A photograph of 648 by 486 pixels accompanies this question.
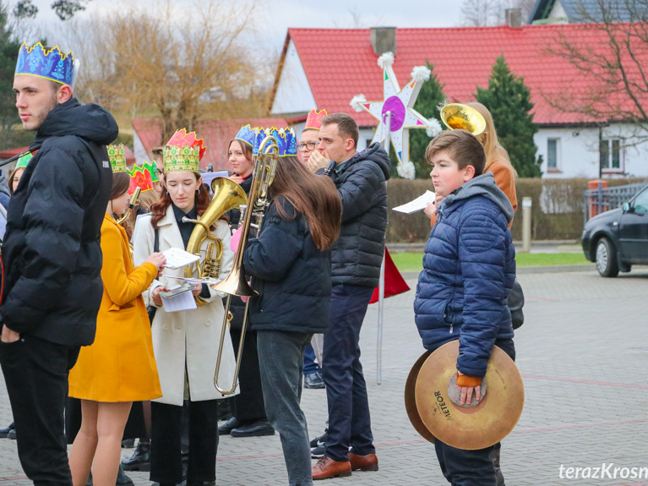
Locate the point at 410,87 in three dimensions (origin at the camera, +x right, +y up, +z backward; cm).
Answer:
(80, 144, -916)

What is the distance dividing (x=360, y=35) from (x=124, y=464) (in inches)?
1548

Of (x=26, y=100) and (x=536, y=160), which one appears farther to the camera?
(x=536, y=160)

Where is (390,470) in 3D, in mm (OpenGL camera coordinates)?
(408, -1389, -6044)

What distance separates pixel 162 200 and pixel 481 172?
1.93 m

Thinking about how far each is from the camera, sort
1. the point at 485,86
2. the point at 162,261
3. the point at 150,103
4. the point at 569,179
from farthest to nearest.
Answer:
the point at 485,86, the point at 150,103, the point at 569,179, the point at 162,261

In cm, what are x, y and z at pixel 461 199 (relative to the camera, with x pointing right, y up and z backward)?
(62, 20, -449)

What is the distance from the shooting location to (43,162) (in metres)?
4.00

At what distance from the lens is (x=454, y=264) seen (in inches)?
175

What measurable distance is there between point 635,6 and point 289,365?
1159 inches

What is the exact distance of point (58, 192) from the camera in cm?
397

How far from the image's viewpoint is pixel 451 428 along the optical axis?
4.30 metres

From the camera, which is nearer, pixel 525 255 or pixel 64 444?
pixel 64 444

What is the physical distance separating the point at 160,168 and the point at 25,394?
3823mm

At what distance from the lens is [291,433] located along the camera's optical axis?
485 cm

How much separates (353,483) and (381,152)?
81.7 inches

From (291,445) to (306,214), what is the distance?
114 centimetres

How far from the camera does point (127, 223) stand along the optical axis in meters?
7.30

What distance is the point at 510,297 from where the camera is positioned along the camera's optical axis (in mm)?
5115

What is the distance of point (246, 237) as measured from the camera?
5.02 metres

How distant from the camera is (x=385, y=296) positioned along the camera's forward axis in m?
8.44

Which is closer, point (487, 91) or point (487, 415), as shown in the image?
point (487, 415)

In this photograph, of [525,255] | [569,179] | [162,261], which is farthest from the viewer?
[569,179]
